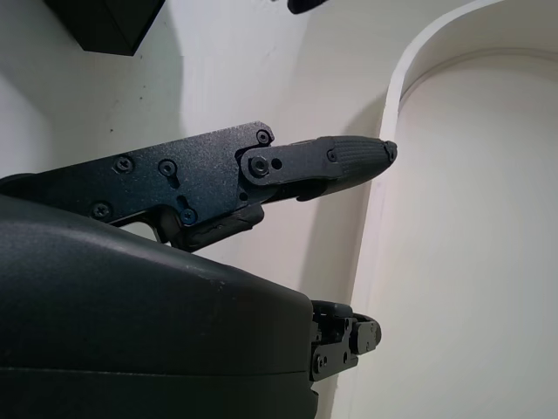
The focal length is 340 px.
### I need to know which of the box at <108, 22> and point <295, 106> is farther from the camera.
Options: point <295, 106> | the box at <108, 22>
point <295, 106>

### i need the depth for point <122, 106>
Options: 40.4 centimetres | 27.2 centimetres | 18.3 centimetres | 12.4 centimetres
27.2 centimetres

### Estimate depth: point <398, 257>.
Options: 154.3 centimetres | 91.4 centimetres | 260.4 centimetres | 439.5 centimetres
91.4 centimetres

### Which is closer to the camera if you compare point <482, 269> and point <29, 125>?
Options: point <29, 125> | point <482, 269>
point <29, 125>

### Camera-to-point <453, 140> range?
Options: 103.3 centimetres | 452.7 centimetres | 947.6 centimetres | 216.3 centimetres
103.3 centimetres

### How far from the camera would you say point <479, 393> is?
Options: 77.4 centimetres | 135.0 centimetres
77.4 centimetres

